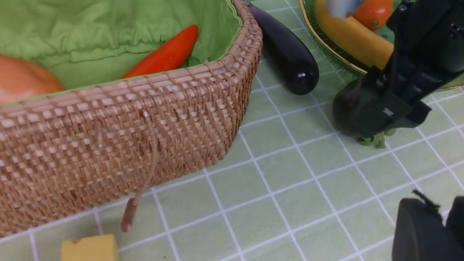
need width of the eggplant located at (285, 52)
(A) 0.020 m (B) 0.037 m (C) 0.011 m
(B)
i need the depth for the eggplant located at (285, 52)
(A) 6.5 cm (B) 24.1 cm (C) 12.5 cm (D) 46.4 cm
(D)
